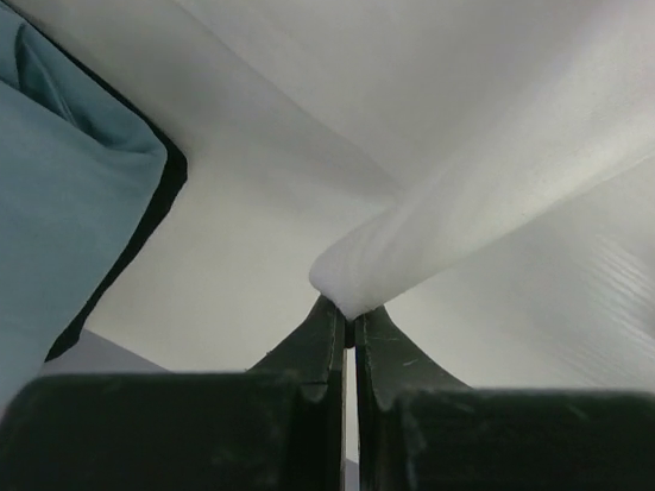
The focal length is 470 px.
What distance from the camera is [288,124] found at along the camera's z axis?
198 mm

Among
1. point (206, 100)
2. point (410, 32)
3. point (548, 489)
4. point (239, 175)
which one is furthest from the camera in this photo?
point (239, 175)

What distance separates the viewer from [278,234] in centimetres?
23.7

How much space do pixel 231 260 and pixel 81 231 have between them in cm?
7.6

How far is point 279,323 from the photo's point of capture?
281mm

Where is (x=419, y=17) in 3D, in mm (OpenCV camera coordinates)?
(33, -82, 162)

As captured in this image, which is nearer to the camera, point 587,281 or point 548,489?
point 548,489

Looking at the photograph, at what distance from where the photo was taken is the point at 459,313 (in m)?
0.25

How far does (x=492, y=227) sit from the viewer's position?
207 millimetres

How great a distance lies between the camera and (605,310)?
0.23m

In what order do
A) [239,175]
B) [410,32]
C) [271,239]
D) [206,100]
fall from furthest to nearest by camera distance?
[271,239] → [239,175] → [206,100] → [410,32]

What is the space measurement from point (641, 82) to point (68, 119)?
8.33 inches

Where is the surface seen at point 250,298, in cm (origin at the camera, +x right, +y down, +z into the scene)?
(-4.4, 3.1, 27.2)

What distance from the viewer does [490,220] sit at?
0.671 ft

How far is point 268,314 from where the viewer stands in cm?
27.7

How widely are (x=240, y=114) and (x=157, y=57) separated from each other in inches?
1.55

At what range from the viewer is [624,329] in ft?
0.77

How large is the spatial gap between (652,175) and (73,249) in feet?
0.81

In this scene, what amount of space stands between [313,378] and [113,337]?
0.941 ft

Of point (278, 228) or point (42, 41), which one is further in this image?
point (278, 228)

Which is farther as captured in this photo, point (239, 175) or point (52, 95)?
point (239, 175)

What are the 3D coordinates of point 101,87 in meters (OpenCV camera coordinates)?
(-0.091, -0.064, 0.189)

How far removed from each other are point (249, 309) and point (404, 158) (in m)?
0.14
